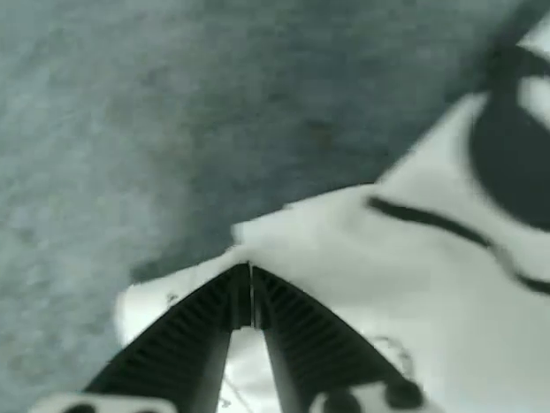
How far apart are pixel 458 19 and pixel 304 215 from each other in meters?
0.068

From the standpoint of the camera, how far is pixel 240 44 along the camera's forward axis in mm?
115

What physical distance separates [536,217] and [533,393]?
0.057 metres

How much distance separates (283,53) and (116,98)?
0.053 metres

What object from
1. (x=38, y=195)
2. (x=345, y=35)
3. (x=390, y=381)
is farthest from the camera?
(x=38, y=195)

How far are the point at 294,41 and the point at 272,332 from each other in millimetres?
80

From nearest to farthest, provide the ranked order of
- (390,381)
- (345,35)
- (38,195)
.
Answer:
(390,381)
(345,35)
(38,195)

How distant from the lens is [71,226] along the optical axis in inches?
5.28

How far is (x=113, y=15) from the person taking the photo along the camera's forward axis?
118 mm

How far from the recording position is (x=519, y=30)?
105 mm

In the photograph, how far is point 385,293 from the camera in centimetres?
12.5

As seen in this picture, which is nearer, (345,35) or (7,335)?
(345,35)

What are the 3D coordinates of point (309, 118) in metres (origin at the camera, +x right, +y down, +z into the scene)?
(0.010, -0.026, 0.117)

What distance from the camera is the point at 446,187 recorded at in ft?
0.382

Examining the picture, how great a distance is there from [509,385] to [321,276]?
2.69 inches

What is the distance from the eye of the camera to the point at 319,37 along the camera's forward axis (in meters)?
0.112

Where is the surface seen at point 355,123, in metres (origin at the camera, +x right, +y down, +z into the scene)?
(0.023, -0.024, 0.115)

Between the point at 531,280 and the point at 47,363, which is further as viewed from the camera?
the point at 47,363

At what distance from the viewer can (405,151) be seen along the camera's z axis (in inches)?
4.53

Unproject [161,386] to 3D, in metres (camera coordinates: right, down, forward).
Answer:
(-0.023, 0.037, 0.082)

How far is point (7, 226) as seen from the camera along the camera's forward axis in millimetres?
137

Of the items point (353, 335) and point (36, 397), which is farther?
point (36, 397)

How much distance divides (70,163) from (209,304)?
6.6 cm
